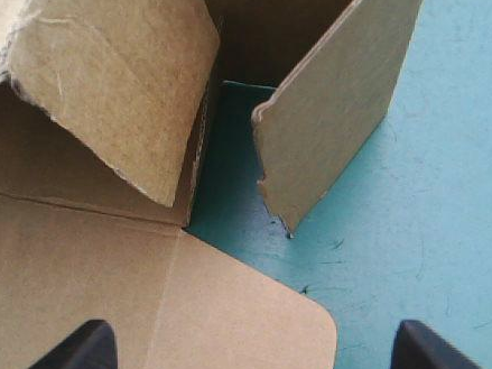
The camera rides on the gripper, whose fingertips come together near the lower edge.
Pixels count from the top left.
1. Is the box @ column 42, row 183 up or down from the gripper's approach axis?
You'd move down.
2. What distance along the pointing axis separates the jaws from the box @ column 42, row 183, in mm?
217 mm ahead.
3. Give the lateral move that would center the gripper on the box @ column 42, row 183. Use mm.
Around 124 mm left.
